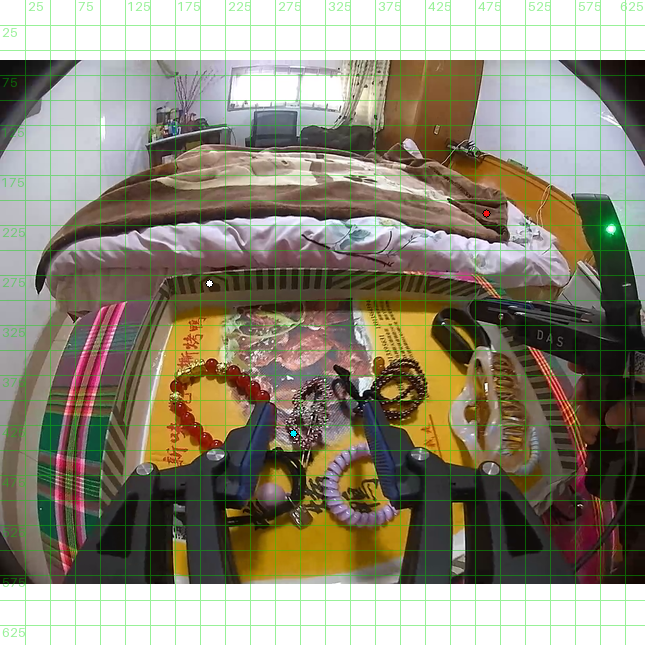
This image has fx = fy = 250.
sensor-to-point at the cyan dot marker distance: 142 mm.
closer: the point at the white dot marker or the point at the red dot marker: The point at the white dot marker.
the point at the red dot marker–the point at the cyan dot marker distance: 1161 mm.
